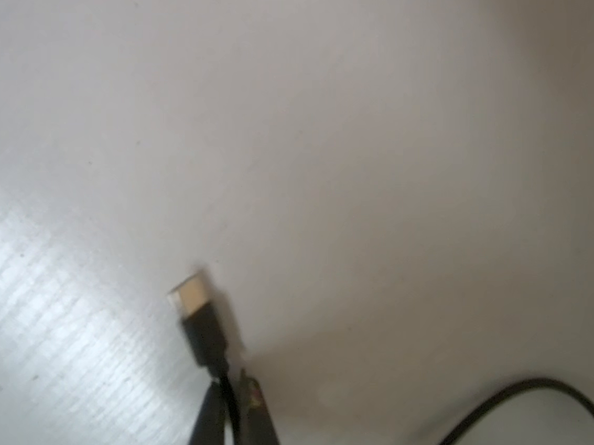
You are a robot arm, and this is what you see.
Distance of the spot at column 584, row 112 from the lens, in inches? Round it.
4 in

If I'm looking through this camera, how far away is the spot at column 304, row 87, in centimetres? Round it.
9 cm

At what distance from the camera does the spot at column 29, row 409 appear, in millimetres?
89 mm

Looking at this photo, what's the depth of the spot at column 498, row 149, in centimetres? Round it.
10 cm

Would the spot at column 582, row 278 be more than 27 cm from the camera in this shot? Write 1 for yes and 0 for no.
0

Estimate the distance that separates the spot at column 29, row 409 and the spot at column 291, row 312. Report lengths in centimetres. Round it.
8 cm

